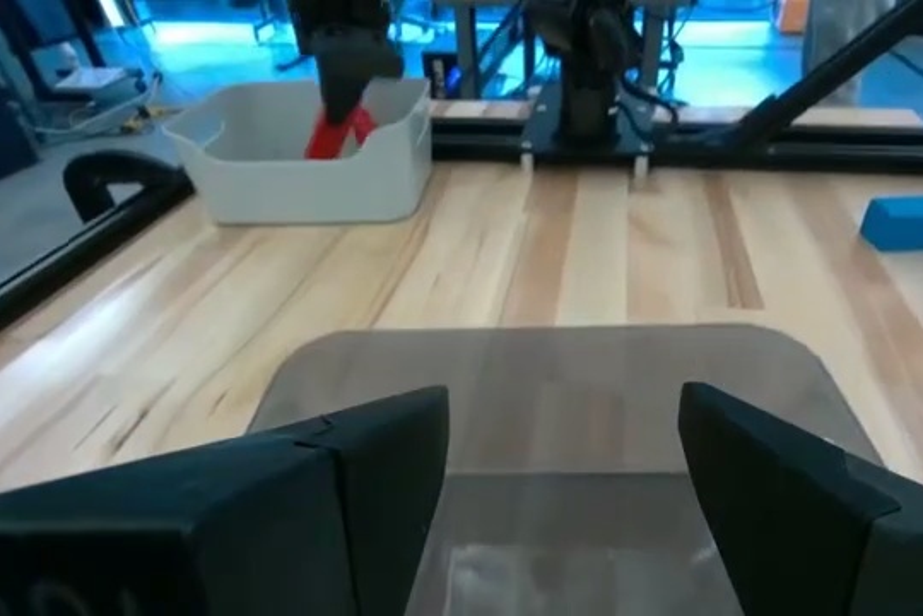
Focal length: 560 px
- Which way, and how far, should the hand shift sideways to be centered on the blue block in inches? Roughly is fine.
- right 11 inches
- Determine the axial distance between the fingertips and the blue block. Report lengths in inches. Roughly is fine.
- 11 inches
